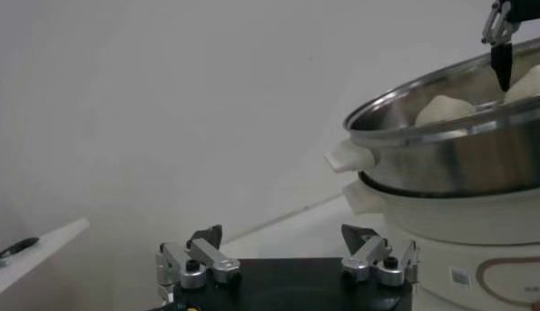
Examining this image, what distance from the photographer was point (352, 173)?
722 mm

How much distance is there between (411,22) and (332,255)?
1.709 ft

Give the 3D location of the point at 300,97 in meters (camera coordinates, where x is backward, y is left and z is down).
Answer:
(-0.675, -0.069, -0.128)

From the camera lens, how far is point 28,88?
0.617 meters

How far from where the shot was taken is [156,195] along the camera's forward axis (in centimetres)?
69.6

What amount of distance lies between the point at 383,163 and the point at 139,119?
1.754 feet

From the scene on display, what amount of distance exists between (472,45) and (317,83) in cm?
35.6

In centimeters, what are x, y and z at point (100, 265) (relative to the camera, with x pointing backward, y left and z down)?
(-72.5, 42.2, 27.4)

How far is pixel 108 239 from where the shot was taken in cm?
71.1

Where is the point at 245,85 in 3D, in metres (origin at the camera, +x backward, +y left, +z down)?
(-0.659, 0.054, -0.152)

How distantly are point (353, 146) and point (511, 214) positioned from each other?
159 mm

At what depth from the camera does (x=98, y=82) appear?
627mm

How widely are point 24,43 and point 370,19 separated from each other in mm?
717

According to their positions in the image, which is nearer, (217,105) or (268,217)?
(217,105)

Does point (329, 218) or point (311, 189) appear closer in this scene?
point (329, 218)

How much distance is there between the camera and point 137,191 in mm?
689

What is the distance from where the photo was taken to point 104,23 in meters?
0.604

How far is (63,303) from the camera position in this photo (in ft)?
2.434

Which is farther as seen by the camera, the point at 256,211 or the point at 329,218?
the point at 256,211

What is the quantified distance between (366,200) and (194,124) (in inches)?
17.29

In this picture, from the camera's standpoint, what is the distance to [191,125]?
666 mm
